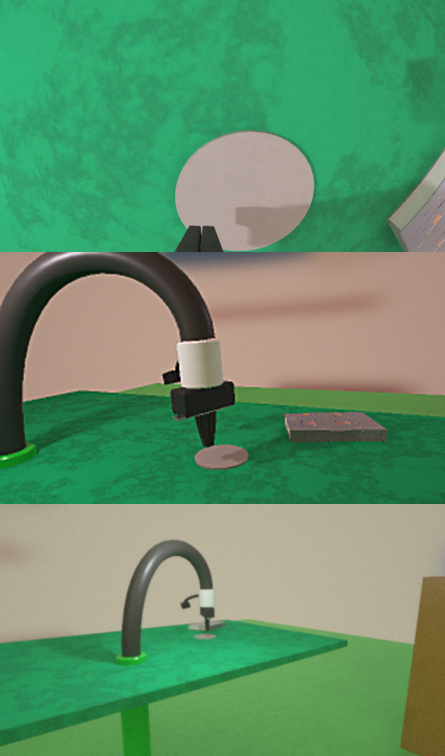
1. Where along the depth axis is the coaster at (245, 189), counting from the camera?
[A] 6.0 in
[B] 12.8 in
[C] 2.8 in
A
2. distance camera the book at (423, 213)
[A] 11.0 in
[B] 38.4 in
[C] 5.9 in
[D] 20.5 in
C
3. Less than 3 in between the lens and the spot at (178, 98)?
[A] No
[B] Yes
A
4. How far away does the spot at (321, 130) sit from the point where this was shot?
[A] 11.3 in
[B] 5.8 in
B
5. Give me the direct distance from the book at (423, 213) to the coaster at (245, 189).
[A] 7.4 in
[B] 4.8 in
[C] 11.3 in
A
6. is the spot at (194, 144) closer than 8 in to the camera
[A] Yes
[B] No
A
